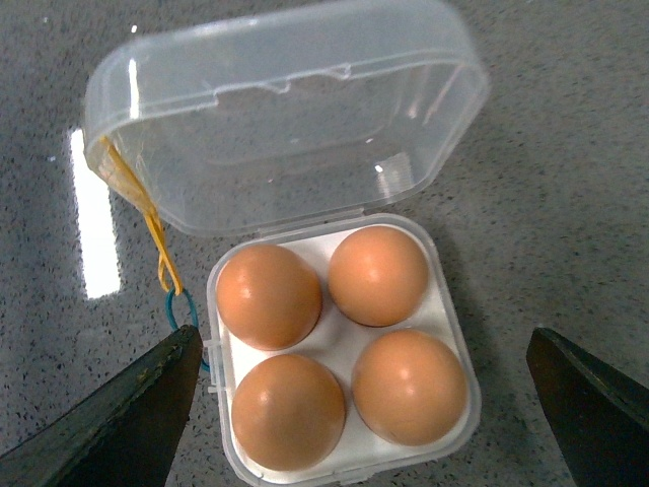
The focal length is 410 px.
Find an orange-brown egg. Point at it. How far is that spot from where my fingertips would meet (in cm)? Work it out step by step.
Where the fingertips would meet: at (356, 339), depth ≈ 10.0 cm
Orange-brown egg: at (270, 293), depth ≈ 14.6 cm
Ahead = object depth − fingertip depth = 14.6 − 10.0 = 4.6 cm
Right of the fingertips ≈ -2.8 cm
Down from the fingertips ≈ -0.6 cm
Distance = √(ahead² + right² + down²) = √(4.6² + (-2.8)² + (-0.6)²) = 5.4 cm
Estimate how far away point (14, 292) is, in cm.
21.2
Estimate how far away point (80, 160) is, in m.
0.239
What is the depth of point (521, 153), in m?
0.230
